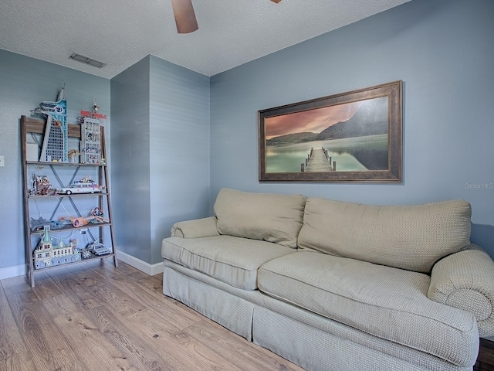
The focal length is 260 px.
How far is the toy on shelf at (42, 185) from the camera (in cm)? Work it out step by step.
Opposite edges: (30, 190), (52, 190)
Physical span ≈ 24.1 cm
Span in pixels = 52 - 30 = 22 px
Depth = focal length × physical span / span in pixels = 260 × 24.1 / 22 = 284.8 cm
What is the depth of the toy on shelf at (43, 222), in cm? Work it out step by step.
Opposite edges: (30, 225), (65, 223)
Physical span ≈ 38.1 cm
Span in pixels = √((65 - 30)² + (225 - 223)²) = 35 px
Depth = focal length × physical span / span in pixels = 260 × 38.1 / 35 = 283.0 cm
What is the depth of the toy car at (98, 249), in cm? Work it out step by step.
Opposite edges: (89, 243), (107, 254)
Physical span ≈ 25.3 cm
Span in pixels = √((107 - 89)² + (254 - 243)²) = 21 px
Depth = focal length × physical span / span in pixels = 260 × 25.3 / 21 = 313.2 cm
